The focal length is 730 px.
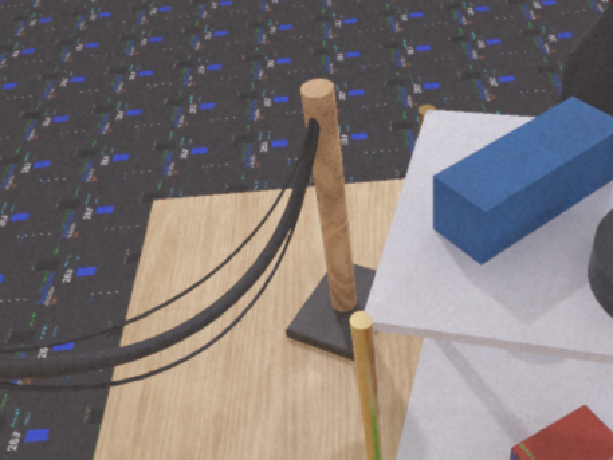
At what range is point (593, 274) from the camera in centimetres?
41.4

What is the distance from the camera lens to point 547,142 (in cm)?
45.6

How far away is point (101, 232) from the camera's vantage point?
7.074ft

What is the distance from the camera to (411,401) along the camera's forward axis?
2.238 ft

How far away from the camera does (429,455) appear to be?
2.092ft

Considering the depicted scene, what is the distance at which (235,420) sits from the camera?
702 millimetres

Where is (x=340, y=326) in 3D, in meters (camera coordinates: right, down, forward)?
(0.035, 0.101, 0.753)

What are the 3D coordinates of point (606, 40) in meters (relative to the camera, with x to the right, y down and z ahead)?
(0.259, -0.163, 0.624)

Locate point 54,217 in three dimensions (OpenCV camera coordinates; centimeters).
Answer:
(-75.3, -3.4, 223.3)

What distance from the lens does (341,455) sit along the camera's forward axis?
65.8 centimetres

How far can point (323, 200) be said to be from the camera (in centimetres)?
66.7

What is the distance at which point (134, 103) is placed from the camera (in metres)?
2.659
